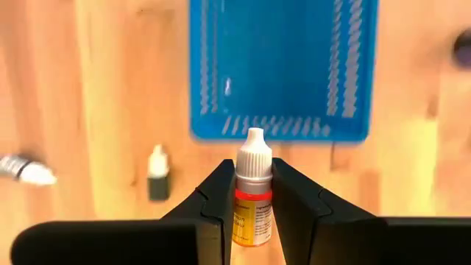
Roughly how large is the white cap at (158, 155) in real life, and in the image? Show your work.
True span ≈ 2.9 cm
Edge pixels: (158, 144), (158, 177)
Span in the image = 177 - 144 = 33 px
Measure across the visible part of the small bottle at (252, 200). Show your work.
True span ≈ 4.8 cm
Edge pixels: (251, 246), (254, 128)
Span in the image = √((254 - 251)² + (246 - 128)²) = 118 px
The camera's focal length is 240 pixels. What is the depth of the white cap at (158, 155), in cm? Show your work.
Distance from the camera = focal length · true span / span in the image = 240 · 2.9 / 33 = 21.1 cm
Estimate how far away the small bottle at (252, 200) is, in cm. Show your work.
Distance from the camera = focal length · true span / span in the image = 240 · 4.8 / 118 = 9.8 cm
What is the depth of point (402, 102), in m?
0.20
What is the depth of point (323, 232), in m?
0.06
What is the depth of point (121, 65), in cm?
21.2
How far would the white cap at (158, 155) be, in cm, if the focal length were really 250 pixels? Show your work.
Distance from the camera = focal length · true span / span in the image = 250 · 2.9 / 33 = 22.0 cm
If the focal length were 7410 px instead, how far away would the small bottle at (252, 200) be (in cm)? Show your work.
Distance from the camera = focal length · true span / span in the image = 7410 · 4.8 / 118 = 301.4 cm
